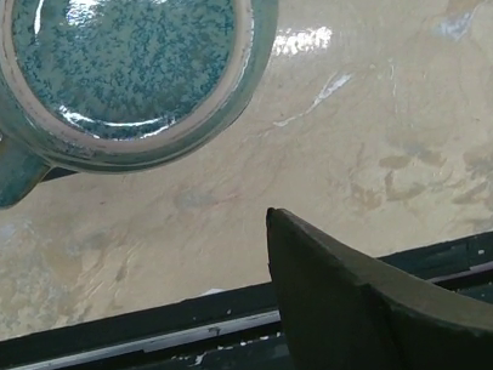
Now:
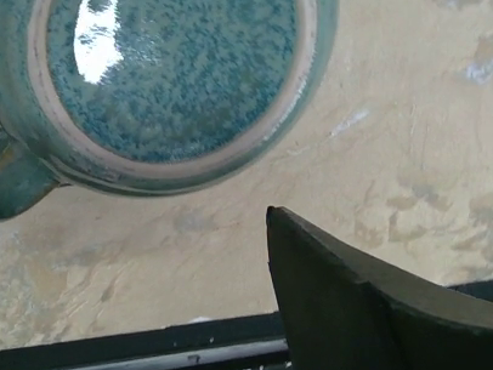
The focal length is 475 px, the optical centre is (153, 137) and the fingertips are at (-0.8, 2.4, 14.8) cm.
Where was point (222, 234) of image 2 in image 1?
[223, 208]
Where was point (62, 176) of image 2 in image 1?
[50, 160]
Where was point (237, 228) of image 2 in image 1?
[236, 201]
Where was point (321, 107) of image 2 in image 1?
[300, 77]
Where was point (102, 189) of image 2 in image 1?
[82, 167]
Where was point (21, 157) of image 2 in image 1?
[11, 146]
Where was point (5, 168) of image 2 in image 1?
[0, 158]
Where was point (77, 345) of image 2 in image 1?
[99, 324]
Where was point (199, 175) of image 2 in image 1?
[166, 146]
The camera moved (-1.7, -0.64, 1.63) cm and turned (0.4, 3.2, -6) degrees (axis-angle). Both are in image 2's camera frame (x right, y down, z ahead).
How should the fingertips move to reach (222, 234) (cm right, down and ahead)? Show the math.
Same point in image 1: (223, 208)
Lens distortion: small
Corrected for the turn = (223, 208) rotated by (-0.4, -3.2, 6) degrees = (188, 216)
Shift in x = 188 - 222 = -34 px
Pixels from centre = 188 - 153 = 35 px
Depth = (focal length * move right - pixels from centre * move ahead) / shift = (475 * (-1.7) - 35 * 1.63) / (-34) = (-807.5 - 57.05) / (-34) = -864.55 / (-34) = 25.4 cm
Right of the camera = (x - centre x) * depth / focal length = (222 - 153) * 25.4 / 475 = 3.7 cm
Down from the camera = (y - centre y) * depth / focal length = (234 - 137) * 25.4 / 475 = 5.2 cm
Offset = (right, down, depth) - fingertips = (3.7, 5.2, 25.4) - (-0.8, 2.4, 14.8) = (4.5, 2.8, 10.6) cm
Between the fingers? no
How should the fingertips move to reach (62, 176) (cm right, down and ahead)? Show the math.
Same point in image 1: (50, 160)
Lens distortion: small
Corrected for the turn = (50, 160) rotated by (-0.4, -3.2, 6) degrees = (20, 151)
Shift in x = 20 - 62 = -42 px
Pixels from centre = 20 - 153 = -133 px
Depth = (focal length * move right - pixels from centre * move ahead) / shift = (475 * (-1.7) - (-133) * 1.63) / (-42) = (-807.5 - (-216.79)) / (-42) = -590.71 / (-42) = 14.1 cm
Right of the camera = (x - centre x) * depth / focal length = (62 - 153) * 14.1 / 475 = -2.7 cm
Down from the camera = (y - centre y) * depth / focal length = (176 - 137) * 14.1 / 475 = 1.2 cm
Offset = (right, down, depth) - fingertips = (-2.7, 1.2, 14.1) - (-0.8, 2.4, 14.8) = (-1.9, -1.2, -0.7) cm
Between the fingers? maybe
